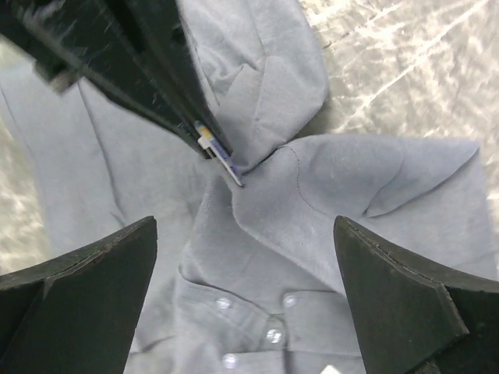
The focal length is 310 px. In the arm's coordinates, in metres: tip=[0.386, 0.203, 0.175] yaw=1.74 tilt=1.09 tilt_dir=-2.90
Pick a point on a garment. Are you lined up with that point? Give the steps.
Garment: at (246, 298)
Spot straight below the gripper: (265, 233)
Gap right in the image ≈ -0.025 m
Gap up in the image ≈ -0.056 m
Image right, in the arm's axes = (cos(yaw), sin(yaw)) = (cos(1.74), sin(1.74)) = (-0.168, 0.986)
Image up, in the arm's axes = (-sin(yaw), cos(yaw)) = (-0.986, -0.168)
Move = gap right · image right + gap up · image up = -0.025 · (-0.168, 0.986) + (-0.056) · (-0.986, -0.168) = (0.059, -0.015) m
Goal = tip + move = (0.386, 0.203) + (0.059, -0.015) = (0.445, 0.188) m
Length of the move = √(0.059² + (-0.015)²) = 0.061 m
Lined up (within 0.02 m)? 0.061 ≥ 0.02, so no
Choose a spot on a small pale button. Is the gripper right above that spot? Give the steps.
Small pale button: at (229, 360)
Spot straight below the gripper: (265, 233)
Gap right in the image ≈ -0.037 m
Gap up in the image ≈ -0.105 m
Image right, in the arm's axes = (cos(yaw), sin(yaw)) = (cos(1.74), sin(1.74)) = (-0.168, 0.986)
Image up, in the arm's axes = (-sin(yaw), cos(yaw)) = (-0.986, -0.168)
Move = gap right · image right + gap up · image up = -0.037 · (-0.168, 0.986) + (-0.105) · (-0.986, -0.168) = (0.110, -0.019) m
Goal = tip + move = (0.386, 0.203) + (0.110, -0.019) = (0.496, 0.184) m
Length of the move = √(0.110² + (-0.019)²) = 0.112 m
Lined up (within 0.02 m)? 0.112 ≥ 0.02, so no
